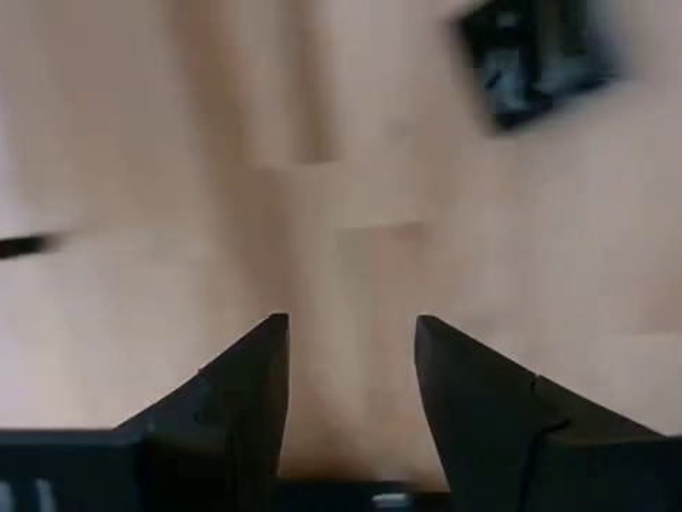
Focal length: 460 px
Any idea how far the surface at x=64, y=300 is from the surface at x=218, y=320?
Around 11.3cm

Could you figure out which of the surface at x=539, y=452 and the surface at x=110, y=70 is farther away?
The surface at x=110, y=70

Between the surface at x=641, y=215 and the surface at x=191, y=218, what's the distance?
Around 24.8cm

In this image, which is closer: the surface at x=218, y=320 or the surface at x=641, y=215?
The surface at x=641, y=215

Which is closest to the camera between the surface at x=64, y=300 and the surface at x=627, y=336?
The surface at x=627, y=336

